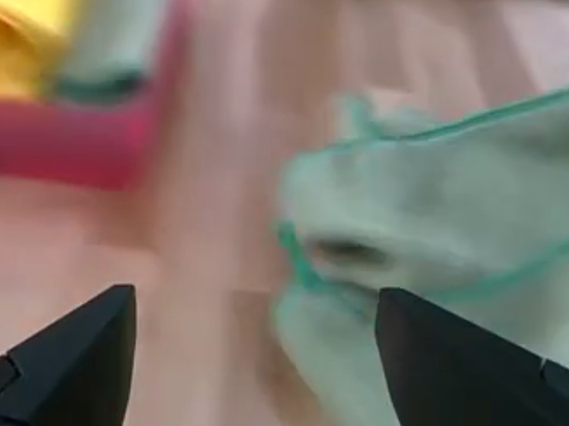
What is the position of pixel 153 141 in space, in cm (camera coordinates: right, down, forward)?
(-8.6, -4.7, 36.1)

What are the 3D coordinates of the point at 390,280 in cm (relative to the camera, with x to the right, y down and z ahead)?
(5.2, 3.4, 29.1)

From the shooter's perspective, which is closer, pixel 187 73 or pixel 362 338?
pixel 362 338

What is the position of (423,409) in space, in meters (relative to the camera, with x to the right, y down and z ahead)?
(0.021, 0.030, 0.090)

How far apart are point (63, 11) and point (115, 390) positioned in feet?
1.04

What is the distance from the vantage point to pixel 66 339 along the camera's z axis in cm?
7.6

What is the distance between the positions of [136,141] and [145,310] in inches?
3.75

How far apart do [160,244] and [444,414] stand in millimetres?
243

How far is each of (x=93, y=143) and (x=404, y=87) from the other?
23.9 cm

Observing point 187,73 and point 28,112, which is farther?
point 187,73

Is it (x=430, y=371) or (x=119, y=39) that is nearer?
(x=430, y=371)

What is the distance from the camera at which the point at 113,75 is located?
0.33 m

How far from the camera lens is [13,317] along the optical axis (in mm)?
265

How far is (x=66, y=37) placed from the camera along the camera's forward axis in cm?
34.0

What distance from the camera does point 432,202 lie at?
315mm

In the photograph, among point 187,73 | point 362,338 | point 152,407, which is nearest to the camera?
point 152,407

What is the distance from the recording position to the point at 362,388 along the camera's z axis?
26.2 cm

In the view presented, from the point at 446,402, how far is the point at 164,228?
25.1cm

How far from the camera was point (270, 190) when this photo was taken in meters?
0.35

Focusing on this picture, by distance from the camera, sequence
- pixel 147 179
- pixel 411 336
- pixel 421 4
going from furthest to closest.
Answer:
pixel 421 4 → pixel 147 179 → pixel 411 336

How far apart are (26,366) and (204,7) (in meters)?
0.45

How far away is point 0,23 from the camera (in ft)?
1.04

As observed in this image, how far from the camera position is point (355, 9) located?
0.50 meters
